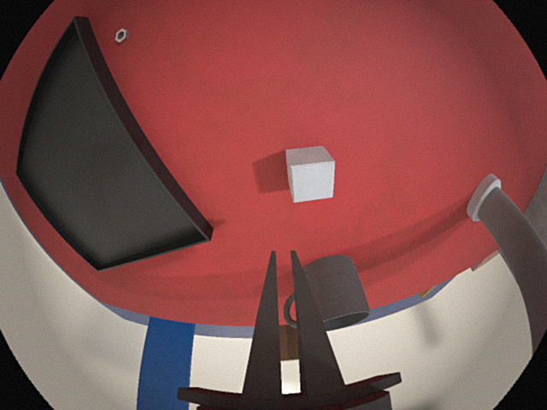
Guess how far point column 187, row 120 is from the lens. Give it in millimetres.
Roughly 113 mm
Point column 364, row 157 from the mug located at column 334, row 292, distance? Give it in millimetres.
Roughly 143 mm
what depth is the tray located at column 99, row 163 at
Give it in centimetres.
Roughly 11.9 cm
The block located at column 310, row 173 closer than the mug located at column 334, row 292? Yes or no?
Yes
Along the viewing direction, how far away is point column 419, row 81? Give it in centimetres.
Roughly 9.4 cm
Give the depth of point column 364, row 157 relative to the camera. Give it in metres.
Roughly 0.139 m
